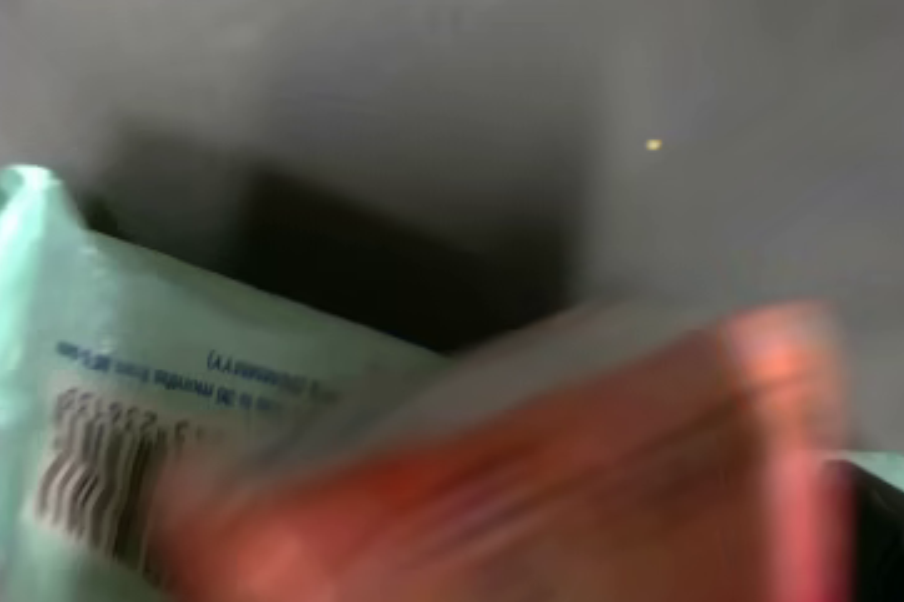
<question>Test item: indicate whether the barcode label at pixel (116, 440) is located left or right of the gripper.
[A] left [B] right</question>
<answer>[A]</answer>
